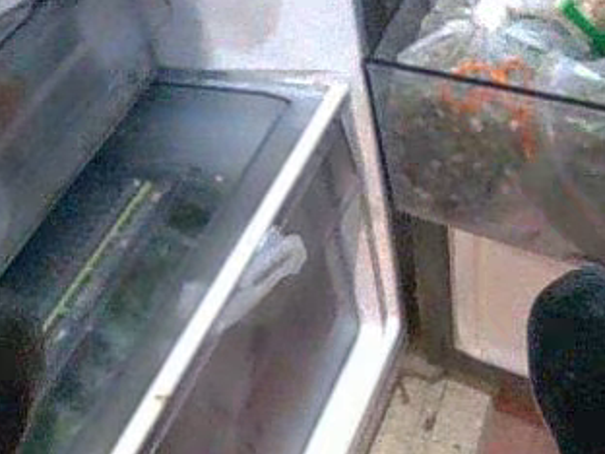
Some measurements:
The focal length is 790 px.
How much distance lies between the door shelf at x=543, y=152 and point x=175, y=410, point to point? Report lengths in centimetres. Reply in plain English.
Straight line: 21.1 centimeters.
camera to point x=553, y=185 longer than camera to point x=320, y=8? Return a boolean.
False
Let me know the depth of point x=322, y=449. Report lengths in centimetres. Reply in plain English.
It's 63.3 centimeters away.
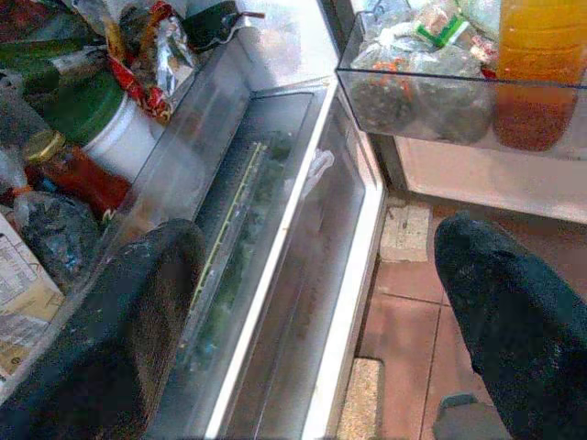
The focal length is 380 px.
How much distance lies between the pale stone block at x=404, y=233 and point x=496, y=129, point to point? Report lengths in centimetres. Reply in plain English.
Straight line: 43.4 centimeters.
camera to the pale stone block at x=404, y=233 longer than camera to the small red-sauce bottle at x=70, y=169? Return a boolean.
True
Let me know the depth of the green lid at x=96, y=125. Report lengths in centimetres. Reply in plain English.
It's 37.1 centimeters away.
